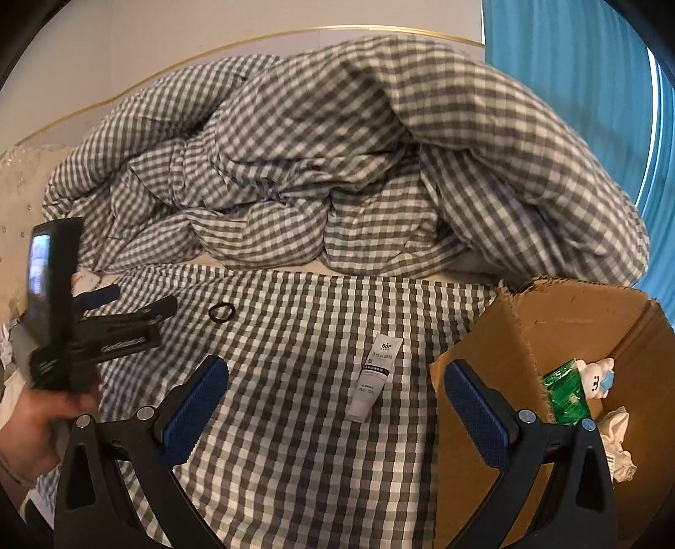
Q1. Which of the white tube and the rumpled checked duvet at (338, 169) is at the front, depth-wise?
A1. It looks like the white tube is nearer.

Q2. Does the width of the white tube exceed 4.2 cm? (yes/no)
A2. No.

Q3. Tell me the distance between the camera and the cardboard box. Round it.
A3. Close to 16 cm.

